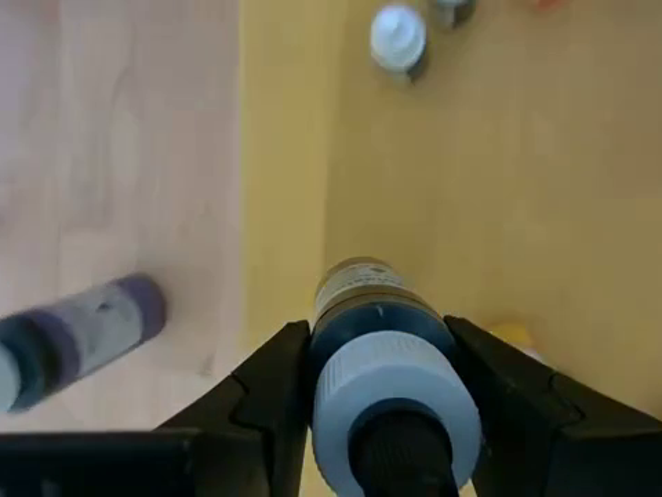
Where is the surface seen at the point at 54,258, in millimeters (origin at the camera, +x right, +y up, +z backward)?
(-145, -5, -233)

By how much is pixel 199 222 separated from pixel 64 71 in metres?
0.097

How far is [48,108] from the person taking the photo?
0.216 metres

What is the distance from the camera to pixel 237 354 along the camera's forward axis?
216 mm

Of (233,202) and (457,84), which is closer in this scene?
(457,84)

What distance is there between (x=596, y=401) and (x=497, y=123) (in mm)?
127

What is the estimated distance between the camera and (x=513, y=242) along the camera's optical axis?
175 millimetres

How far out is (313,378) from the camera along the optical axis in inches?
3.40

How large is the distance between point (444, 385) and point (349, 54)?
0.145 meters

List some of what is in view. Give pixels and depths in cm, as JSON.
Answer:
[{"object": "blue food-coloring bottle", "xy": [378, 344], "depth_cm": 7.7}, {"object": "purple bottle", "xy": [50, 344], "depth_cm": 15.5}, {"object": "white cap", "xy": [396, 33], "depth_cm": 13.6}]

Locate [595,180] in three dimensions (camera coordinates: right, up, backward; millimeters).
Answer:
(97, 25, -164)

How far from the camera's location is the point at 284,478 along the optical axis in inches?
2.83

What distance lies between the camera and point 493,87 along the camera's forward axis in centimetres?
16.6

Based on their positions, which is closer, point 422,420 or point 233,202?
point 422,420

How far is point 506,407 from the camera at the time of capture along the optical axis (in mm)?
71

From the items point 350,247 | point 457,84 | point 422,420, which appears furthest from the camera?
point 350,247

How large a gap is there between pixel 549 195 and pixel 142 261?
185mm

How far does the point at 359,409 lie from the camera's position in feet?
0.233
